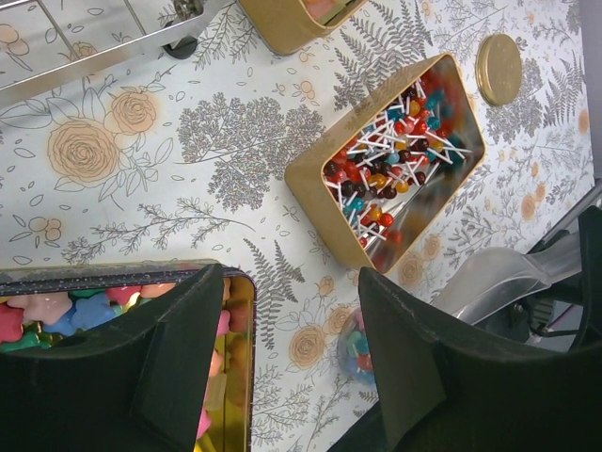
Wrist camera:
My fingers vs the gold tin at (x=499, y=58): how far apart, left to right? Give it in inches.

9.8 inches to the right.

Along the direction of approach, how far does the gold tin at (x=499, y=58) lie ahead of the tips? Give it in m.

Approx. 0.361 meters.

